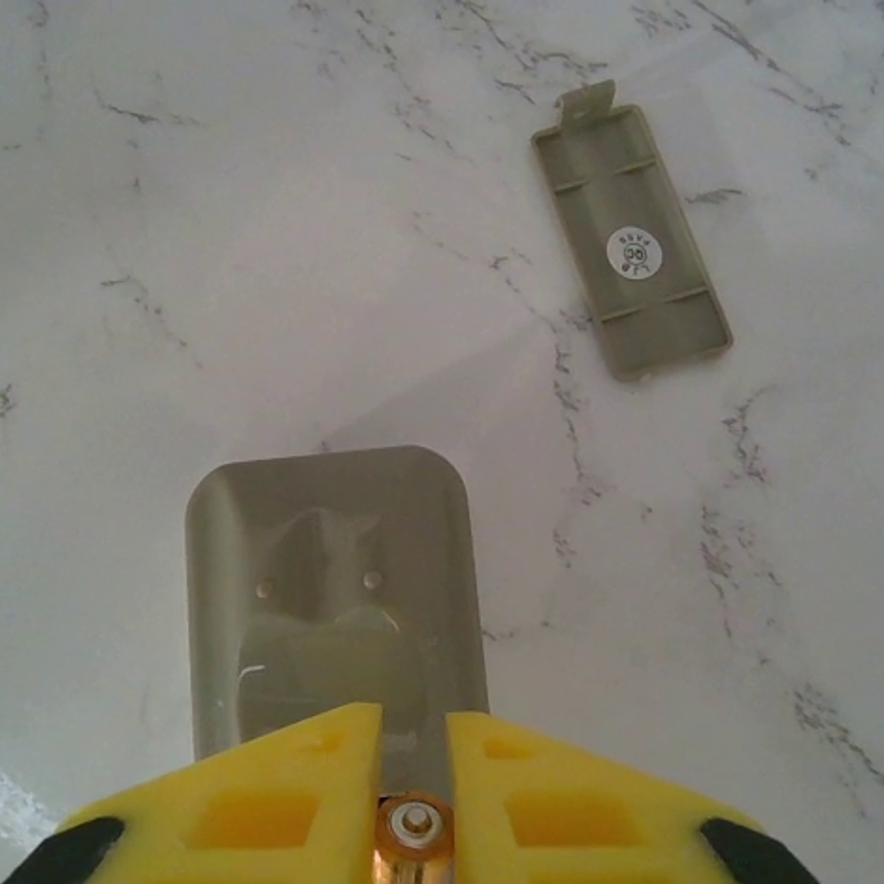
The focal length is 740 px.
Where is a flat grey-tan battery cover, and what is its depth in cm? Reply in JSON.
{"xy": [638, 236], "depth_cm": 14.6}
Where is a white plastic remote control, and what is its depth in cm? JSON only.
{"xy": [332, 585], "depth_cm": 11.8}
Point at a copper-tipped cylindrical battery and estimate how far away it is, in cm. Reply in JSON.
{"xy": [415, 830], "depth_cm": 7.7}
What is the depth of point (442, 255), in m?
0.151
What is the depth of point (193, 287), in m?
0.154
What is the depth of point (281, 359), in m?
0.149
